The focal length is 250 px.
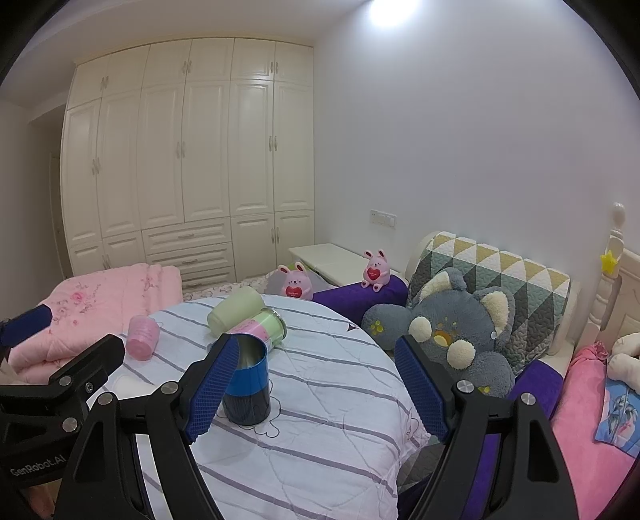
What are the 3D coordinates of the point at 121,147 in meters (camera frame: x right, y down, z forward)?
(-1.562, -1.026, 1.325)

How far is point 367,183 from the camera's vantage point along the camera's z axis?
5.105 ft

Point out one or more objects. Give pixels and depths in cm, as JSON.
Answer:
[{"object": "cup", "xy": [246, 384], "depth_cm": 23.8}, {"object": "grey plush toy", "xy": [452, 332], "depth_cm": 68.7}]

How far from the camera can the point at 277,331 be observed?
0.409 metres

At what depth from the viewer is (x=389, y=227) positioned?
4.769 feet

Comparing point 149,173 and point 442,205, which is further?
point 149,173

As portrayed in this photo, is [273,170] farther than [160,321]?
Yes

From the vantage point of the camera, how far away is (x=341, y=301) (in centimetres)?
91.8

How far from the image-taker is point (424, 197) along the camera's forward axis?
1.161 meters

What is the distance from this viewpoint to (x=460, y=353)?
2.047 feet

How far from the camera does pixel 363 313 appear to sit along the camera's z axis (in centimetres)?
93.1

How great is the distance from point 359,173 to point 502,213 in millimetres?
1037

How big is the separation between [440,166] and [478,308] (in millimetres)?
747

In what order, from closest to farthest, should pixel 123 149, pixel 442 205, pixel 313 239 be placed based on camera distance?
pixel 442 205 < pixel 123 149 < pixel 313 239

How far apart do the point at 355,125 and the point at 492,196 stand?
3.673ft

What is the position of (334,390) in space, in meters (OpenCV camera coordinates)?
(0.028, 0.166, 0.327)

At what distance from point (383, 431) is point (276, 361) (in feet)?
0.676

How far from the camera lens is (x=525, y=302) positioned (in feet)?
1.930
